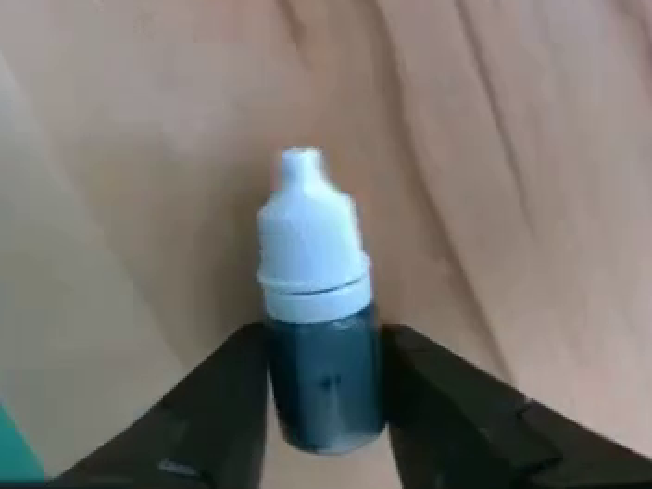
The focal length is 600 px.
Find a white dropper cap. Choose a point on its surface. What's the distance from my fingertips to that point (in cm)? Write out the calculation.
Where the fingertips would meet: pixel (336, 356), depth ≈ 10.9 cm
White dropper cap: pixel (312, 275), depth ≈ 9.2 cm
Ahead = object depth − fingertip depth = 9.2 − 10.9 = -1.7 cm
Right of the fingertips ≈ -0.5 cm
Down from the fingertips ≈ -1.5 cm
Distance = √(ahead² + right² + down²) = √((-1.7)² + (-0.5)² + (-1.5)²) = 2.3 cm
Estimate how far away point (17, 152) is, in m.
0.102
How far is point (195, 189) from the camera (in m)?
0.103
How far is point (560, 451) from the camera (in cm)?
6.4
